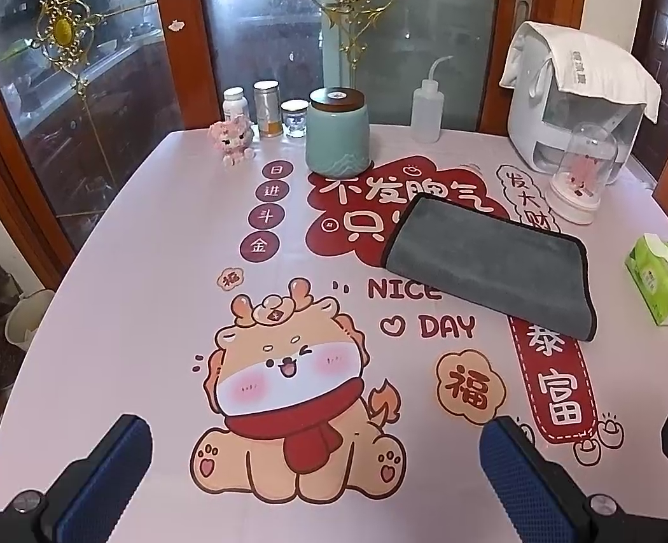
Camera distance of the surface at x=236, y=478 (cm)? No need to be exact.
33
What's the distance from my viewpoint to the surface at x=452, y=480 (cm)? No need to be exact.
33
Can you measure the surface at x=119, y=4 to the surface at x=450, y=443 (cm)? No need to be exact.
103
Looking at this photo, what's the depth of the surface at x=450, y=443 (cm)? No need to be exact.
35
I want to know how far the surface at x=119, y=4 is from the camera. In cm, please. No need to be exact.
64
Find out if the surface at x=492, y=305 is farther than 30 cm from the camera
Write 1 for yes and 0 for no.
1
